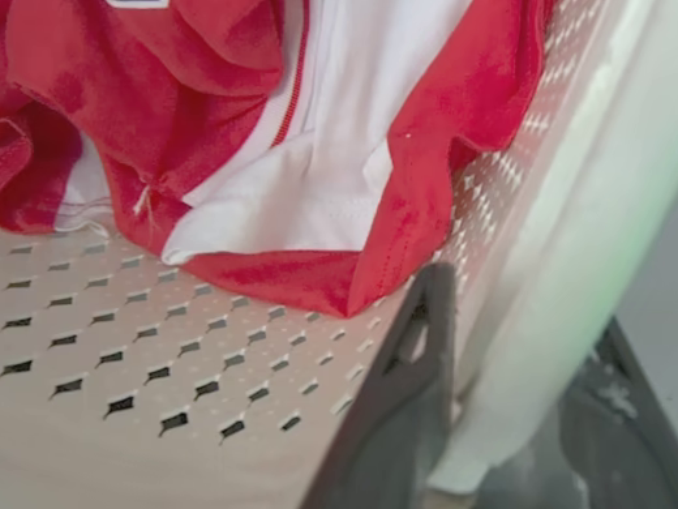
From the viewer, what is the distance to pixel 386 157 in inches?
8.38

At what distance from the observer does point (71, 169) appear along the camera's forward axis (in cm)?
24.2

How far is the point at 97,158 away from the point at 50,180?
0.017 metres

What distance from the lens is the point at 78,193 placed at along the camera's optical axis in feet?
0.802

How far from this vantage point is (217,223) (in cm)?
21.6

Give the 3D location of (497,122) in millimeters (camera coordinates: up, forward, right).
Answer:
(41, 193, 48)

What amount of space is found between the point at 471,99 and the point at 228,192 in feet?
0.267

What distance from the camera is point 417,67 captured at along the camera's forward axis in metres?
0.209

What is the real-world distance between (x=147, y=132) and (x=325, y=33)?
62 mm

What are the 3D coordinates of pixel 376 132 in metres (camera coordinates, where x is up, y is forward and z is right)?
(0.040, 0.215, 0.012)

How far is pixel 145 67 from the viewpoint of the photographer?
0.211 m

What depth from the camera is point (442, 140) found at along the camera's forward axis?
195 mm

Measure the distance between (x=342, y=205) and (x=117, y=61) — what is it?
78 mm

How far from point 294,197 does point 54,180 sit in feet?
0.273

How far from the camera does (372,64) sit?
211 millimetres

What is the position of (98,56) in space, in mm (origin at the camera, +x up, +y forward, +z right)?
(58, 206, -68)

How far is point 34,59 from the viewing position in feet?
0.682
